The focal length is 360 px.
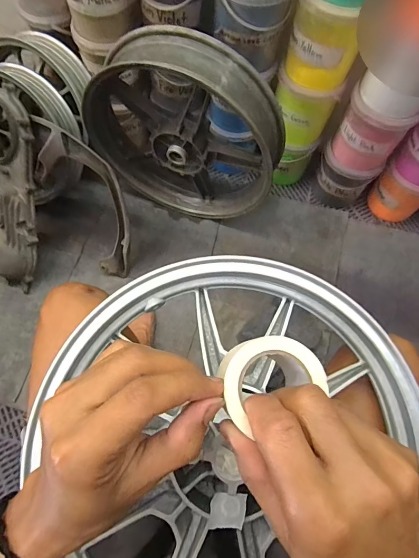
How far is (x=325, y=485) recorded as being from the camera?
0.535 feet

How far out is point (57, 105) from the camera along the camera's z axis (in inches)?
33.13

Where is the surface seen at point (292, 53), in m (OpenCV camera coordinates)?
(0.173, -0.471, 0.749)

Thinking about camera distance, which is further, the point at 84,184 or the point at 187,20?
the point at 84,184

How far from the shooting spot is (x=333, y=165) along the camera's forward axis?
0.944m

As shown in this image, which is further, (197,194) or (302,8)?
(197,194)

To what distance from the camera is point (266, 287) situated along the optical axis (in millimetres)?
396

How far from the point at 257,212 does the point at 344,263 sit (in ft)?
0.934

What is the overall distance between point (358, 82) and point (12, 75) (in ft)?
2.562

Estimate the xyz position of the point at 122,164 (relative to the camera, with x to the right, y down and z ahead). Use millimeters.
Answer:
(-234, -306, 964)

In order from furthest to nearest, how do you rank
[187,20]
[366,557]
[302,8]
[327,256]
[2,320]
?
[327,256] → [2,320] → [187,20] → [302,8] → [366,557]

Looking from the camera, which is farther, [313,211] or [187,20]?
[313,211]

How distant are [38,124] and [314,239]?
0.750 m

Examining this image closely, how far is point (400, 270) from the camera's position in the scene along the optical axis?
984mm

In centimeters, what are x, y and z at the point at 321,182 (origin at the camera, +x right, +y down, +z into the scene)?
(31.4, -27.2, 101.1)

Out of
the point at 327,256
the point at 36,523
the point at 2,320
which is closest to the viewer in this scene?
the point at 36,523

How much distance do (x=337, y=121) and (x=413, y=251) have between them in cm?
42.0

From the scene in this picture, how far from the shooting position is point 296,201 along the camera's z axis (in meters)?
1.082

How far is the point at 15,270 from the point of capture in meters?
0.865

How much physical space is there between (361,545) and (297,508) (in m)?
0.031

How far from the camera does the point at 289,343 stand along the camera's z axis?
0.207 m

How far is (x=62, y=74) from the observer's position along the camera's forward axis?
87.2cm

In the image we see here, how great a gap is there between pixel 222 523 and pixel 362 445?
19.1cm
